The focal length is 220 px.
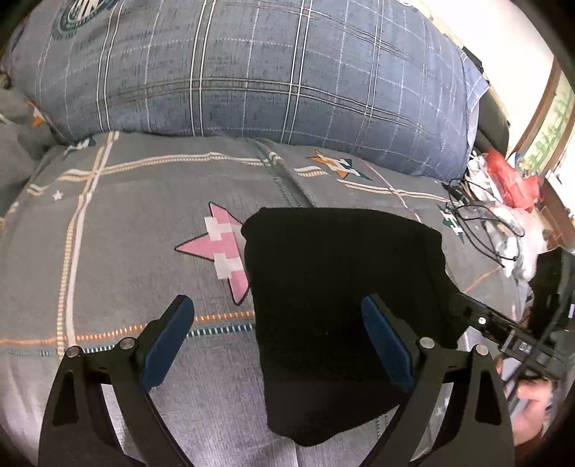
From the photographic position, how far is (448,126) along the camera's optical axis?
413 mm

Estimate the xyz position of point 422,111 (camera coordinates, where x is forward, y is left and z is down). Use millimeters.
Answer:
(373, -339, -292)

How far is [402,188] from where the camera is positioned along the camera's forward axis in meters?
0.363

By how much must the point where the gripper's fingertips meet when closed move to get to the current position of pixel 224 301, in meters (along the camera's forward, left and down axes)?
(0.019, 0.038, 0.012)

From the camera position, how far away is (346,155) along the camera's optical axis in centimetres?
39.8

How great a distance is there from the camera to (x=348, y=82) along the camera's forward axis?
31.4 centimetres

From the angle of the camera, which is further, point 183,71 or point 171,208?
point 183,71

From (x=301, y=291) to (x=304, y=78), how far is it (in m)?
0.340

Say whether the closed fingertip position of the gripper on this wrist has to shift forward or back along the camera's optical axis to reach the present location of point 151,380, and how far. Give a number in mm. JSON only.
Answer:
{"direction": "back", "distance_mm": 75}

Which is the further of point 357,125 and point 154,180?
point 357,125

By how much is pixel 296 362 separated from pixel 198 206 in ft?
0.530

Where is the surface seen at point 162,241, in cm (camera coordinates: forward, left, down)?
(16.6, 9.6, 0.5)

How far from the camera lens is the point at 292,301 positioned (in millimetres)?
122

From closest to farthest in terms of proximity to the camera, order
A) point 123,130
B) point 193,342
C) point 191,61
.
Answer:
point 193,342 < point 191,61 < point 123,130

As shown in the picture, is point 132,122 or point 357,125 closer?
point 132,122

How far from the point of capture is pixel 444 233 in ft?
0.998

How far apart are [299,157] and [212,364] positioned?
296mm

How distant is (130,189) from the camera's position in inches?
7.60

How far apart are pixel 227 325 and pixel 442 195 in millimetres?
555

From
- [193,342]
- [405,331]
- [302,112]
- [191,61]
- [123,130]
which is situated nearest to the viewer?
[405,331]

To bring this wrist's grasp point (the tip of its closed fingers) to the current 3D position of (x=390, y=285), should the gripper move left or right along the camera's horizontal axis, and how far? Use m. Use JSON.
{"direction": "right", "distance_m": 0.076}

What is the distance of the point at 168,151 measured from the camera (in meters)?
0.255

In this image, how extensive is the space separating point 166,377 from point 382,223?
0.600 ft

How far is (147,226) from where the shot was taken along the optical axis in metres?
0.171

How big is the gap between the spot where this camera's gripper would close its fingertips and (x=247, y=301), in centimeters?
3.5

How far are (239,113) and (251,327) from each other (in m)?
0.313

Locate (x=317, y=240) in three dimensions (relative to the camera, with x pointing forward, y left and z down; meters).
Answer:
(0.140, -0.026, 0.003)
